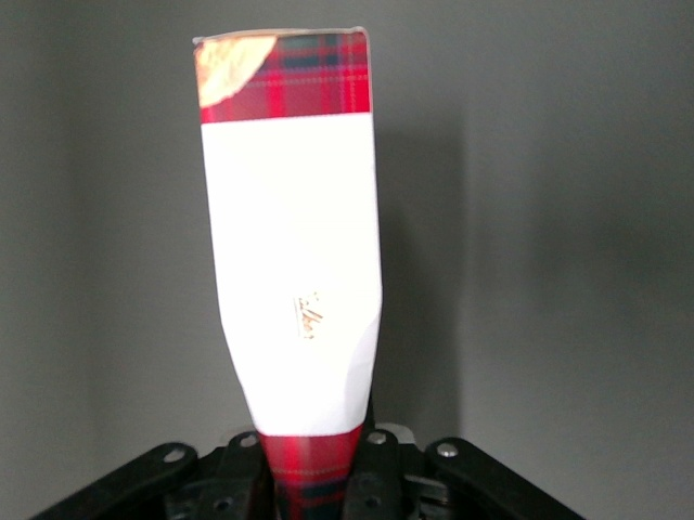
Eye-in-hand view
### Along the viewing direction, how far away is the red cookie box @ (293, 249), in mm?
102mm

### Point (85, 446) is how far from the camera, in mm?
264mm

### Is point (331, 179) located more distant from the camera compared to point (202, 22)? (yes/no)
no

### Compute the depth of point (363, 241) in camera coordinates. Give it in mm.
103mm

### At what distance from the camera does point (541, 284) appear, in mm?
201mm

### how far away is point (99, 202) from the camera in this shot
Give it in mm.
242mm

